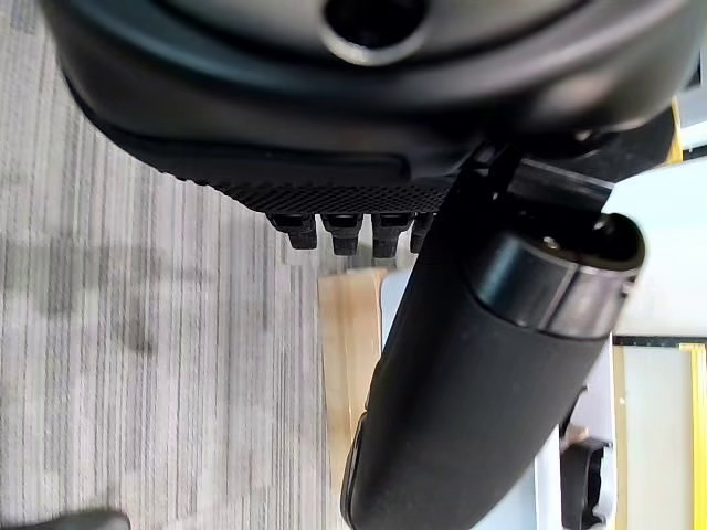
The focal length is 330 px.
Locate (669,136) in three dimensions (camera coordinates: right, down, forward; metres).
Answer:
(0.046, -0.022, 0.050)

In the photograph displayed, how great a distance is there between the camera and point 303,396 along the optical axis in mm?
691

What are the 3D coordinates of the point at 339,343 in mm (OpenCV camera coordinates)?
(-59, 137, 700)

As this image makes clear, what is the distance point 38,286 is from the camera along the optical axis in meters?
0.426

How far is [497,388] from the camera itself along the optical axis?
0.060 metres

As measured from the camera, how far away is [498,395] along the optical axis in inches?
2.41

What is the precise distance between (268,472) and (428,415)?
69.2 cm

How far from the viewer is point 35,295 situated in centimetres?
42.4

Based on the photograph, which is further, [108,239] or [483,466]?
[108,239]

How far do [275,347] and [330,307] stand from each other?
0.139 metres

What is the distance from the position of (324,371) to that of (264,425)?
6.19 inches

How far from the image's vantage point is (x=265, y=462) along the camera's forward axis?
2.079 feet

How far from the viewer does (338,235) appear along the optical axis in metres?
0.137

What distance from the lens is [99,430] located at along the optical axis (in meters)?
0.464

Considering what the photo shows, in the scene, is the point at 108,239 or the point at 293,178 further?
the point at 108,239

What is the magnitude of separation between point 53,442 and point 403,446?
1.882 feet

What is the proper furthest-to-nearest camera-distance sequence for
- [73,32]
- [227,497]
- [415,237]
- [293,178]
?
[227,497] → [415,237] → [293,178] → [73,32]

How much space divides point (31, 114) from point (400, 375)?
60.4cm

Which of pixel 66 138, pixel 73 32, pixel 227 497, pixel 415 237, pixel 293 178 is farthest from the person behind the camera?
pixel 227 497

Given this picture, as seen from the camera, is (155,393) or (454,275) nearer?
(454,275)

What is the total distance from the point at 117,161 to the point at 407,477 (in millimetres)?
591

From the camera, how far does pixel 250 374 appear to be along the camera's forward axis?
616 millimetres

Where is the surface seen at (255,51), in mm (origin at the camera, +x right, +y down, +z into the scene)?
(-14, -29, 43)
